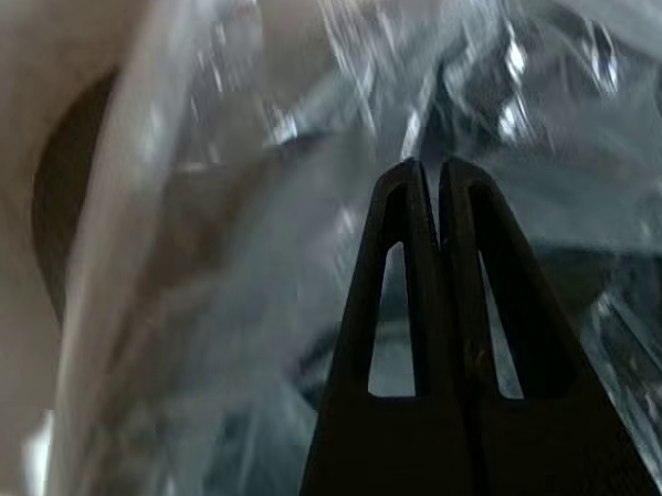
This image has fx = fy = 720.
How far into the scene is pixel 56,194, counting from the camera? about 40.0 cm
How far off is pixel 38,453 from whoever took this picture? about 43.8 cm
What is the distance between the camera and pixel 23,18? about 37.3 cm
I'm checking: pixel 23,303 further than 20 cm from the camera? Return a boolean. true
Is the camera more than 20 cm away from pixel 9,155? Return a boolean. true
